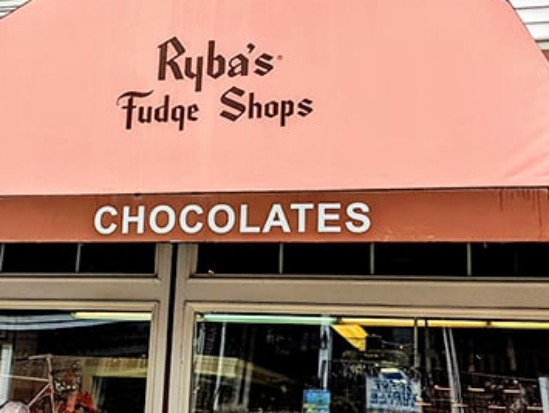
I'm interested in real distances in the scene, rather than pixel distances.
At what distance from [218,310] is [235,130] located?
5.11 feet

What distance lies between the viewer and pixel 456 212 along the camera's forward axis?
4644mm

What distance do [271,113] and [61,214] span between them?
125 cm

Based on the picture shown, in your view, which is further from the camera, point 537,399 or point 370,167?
point 537,399

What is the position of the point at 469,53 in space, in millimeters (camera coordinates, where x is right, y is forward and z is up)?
(1008, 5002, 796)

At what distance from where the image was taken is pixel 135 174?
16.6 feet

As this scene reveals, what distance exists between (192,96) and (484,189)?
163 centimetres

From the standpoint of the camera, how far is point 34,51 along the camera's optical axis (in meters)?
5.53

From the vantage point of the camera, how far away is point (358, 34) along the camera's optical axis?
515 cm

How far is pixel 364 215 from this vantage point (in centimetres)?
472

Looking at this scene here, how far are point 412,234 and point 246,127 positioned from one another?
1058mm

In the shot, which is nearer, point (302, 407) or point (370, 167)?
point (370, 167)

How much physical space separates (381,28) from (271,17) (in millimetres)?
608

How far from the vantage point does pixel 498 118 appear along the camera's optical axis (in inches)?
189

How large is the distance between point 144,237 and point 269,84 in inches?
42.0

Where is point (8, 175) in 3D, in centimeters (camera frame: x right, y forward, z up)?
(-149, 523, 17)

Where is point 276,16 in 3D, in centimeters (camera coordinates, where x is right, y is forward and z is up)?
(1, 526, 106)

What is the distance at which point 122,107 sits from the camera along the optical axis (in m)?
5.25

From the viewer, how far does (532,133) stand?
473 cm

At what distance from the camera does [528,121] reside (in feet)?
15.6

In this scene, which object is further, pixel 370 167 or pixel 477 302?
pixel 477 302
